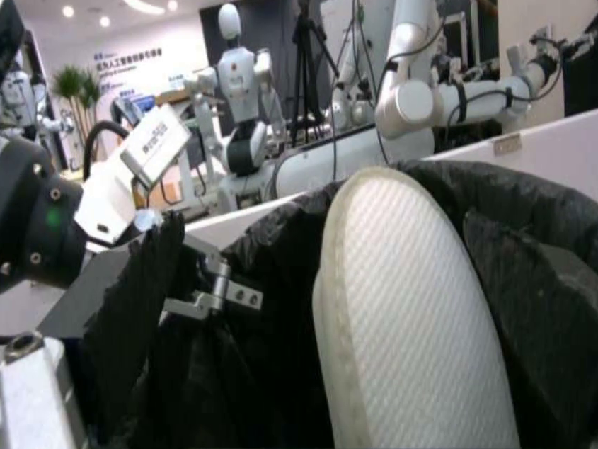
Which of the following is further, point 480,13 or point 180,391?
point 480,13

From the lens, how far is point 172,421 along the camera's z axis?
0.699 ft

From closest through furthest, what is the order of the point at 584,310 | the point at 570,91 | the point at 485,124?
the point at 584,310, the point at 485,124, the point at 570,91

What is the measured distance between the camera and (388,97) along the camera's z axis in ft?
2.673

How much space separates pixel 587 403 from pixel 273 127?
7.521 ft

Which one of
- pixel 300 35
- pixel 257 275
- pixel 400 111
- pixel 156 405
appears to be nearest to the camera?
pixel 156 405

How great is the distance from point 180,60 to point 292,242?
6070 millimetres

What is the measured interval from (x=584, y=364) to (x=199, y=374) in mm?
204

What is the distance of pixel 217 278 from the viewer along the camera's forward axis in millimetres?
238

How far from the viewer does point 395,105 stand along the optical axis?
31.09 inches

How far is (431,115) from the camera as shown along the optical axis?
2.621 feet

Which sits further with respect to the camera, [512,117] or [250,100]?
[250,100]

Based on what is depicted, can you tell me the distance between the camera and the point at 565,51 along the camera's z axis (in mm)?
934

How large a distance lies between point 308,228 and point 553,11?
5.469 feet

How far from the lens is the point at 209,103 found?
7.287 feet

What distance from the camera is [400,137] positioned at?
904 mm

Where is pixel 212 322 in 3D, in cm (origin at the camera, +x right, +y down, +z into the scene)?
(-6.0, 5.1, 23.8)

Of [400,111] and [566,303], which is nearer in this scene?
[566,303]

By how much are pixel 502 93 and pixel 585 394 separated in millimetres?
961

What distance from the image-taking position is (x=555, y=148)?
53.2 cm

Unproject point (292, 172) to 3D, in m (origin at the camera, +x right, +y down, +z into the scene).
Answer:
(-0.020, -0.118, 1.041)

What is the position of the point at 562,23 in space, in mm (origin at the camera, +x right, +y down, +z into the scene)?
(1044, -597, 1353)

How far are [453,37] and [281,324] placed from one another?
2.284m
